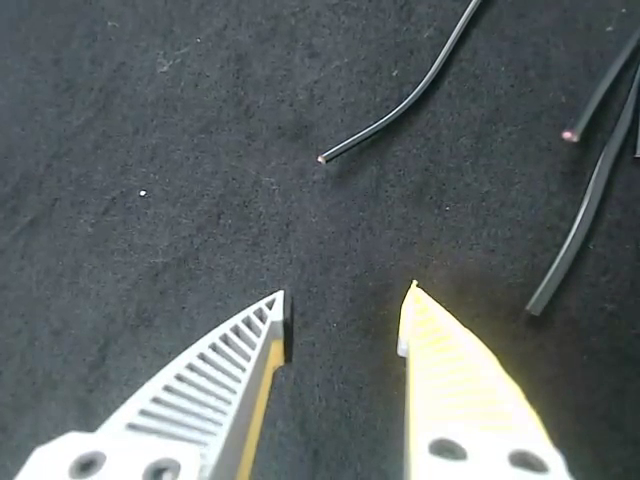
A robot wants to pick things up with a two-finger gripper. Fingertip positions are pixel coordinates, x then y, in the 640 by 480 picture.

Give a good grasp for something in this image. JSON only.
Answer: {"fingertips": [[315, 91], [397, 200]]}

